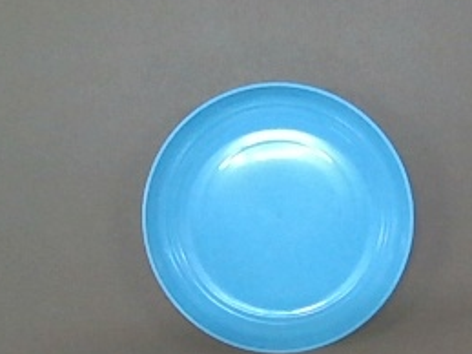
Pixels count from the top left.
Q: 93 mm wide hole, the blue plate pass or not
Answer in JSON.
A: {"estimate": false}
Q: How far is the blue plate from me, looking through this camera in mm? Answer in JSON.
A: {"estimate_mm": 533}
